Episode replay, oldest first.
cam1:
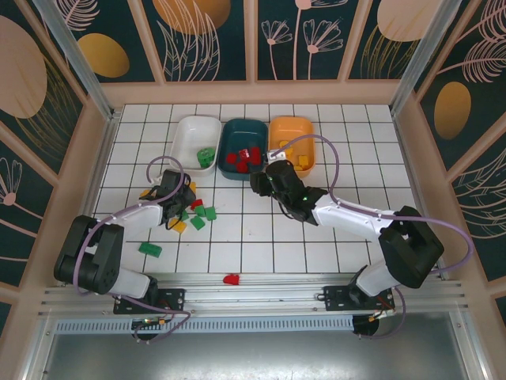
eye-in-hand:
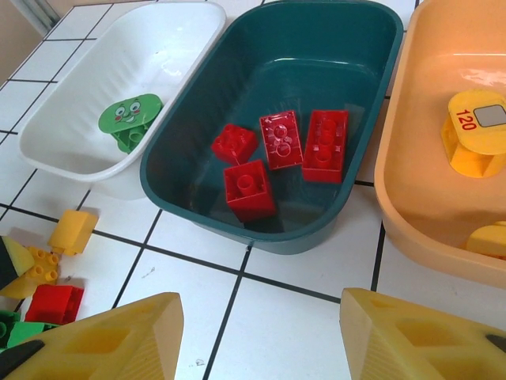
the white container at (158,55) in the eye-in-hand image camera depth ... 419 mm
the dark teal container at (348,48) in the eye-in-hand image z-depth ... 314 mm
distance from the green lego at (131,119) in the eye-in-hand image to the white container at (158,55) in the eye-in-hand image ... 185 mm
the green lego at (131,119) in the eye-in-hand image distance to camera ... 279 mm
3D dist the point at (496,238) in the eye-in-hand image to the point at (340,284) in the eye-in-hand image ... 101 mm
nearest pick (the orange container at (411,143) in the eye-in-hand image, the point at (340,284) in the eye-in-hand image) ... The point at (340,284) in the eye-in-hand image
